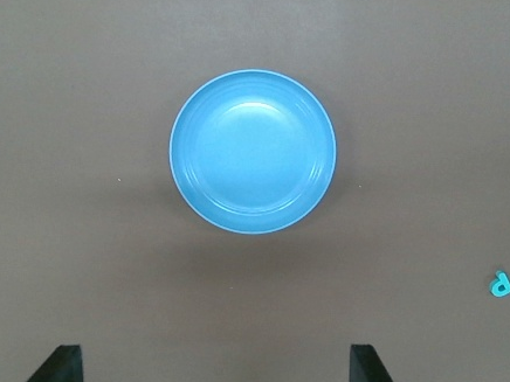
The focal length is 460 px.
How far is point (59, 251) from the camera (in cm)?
59.0
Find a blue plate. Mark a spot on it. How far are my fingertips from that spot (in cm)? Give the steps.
Where the fingertips would meet: pixel (217, 355), depth ≈ 16.4 cm
Blue plate: pixel (254, 138), depth ≈ 55.3 cm
Ahead = object depth - fingertip depth = 55.3 - 16.4 = 38.9 cm
Right of the fingertips ≈ 2.1 cm
Down from the fingertips ≈ -11.8 cm
Straight-line distance = √(ahead² + right² + down²) = √(38.9² + 2.1² + (-11.8)²) = 40.7 cm
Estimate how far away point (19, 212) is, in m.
0.58
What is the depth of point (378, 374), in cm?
12.7
